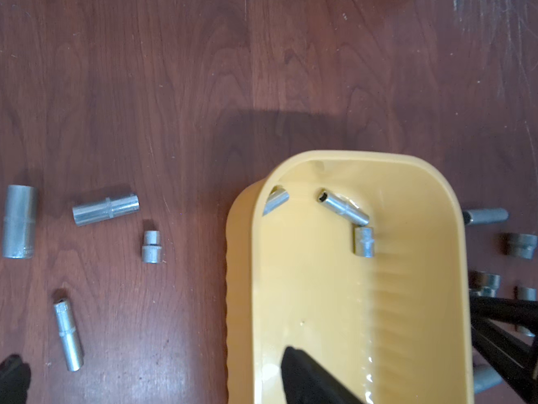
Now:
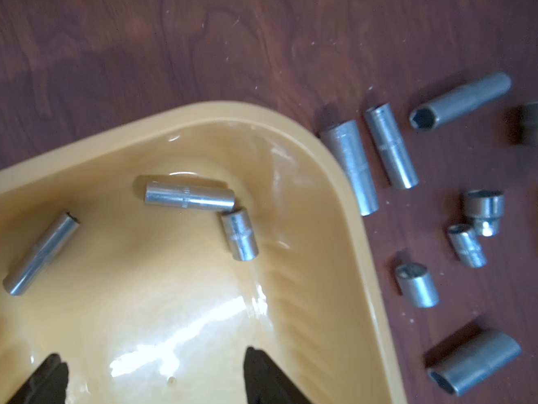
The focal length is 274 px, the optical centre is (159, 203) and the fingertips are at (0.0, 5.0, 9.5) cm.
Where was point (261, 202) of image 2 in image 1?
[383, 226]
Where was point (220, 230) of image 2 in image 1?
[352, 235]
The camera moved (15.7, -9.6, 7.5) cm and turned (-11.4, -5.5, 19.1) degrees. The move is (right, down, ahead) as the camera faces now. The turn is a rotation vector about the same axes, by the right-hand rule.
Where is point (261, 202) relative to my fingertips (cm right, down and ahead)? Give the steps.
Match in image 1: (383, 226)
Lens distortion: small
With the camera's turn undone = (383, 226) rotated by (11.4, 5.5, -19.1) degrees = (424, 83)
Parallax in x = 424 − 261 = 163 px
Pixels from centre = 424 − 159 = 265 px
Depth = (focal length × move right − pixels from centre × move ahead) / parallax = (274 × 15.7 − 265 × 7.5) / 163 = (4301.8 − 1987.5) / 163 = 2314.3 / 163 = 14.2 cm
Right of the camera = (x − centre x) × depth / focal length = (261 − 159) × 14.2 / 274 = 5.3 cm
Down from the camera = (y − centre y) × depth / focal length = (202 − 203) × 14.2 / 274 = -0.1 cm
Offset = (right, down, depth) − fingertips = (5.3, -0.1, 14.2) − (0.0, 5.0, 9.5) = (5.3, -5.1, 4.7) cm
Would the fingertips close on that exact spot? no
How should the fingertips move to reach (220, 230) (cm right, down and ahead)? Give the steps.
Match in image 1: (352, 235)
Lens distortion: small
With the camera's turn undone = (352, 235) rotated by (11.4, 5.5, -19.1) degrees = (389, 105)
Parallax in x = 389 − 220 = 169 px
Pixels from centre = 389 − 159 = 230 px
Depth = (focal length × move right − pixels from centre × move ahead) / parallax = (274 × 15.7 − 230 × 7.5) / 169 = (4301.8 − 1725) / 169 = 2576.8 / 169 = 15.2 cm
Right of the camera = (x − centre x) × depth / focal length = (220 − 159) × 15.2 / 274 = 3.4 cm
Down from the camera = (y − centre y) × depth / focal length = (230 − 203) × 15.2 / 274 = 1.5 cm
Offset = (right, down, depth) − fingertips = (3.4, 1.5, 15.2) − (0.0, 5.0, 9.5) = (3.4, -3.5, 5.7) cm
Would the fingertips close on that exact spot? no
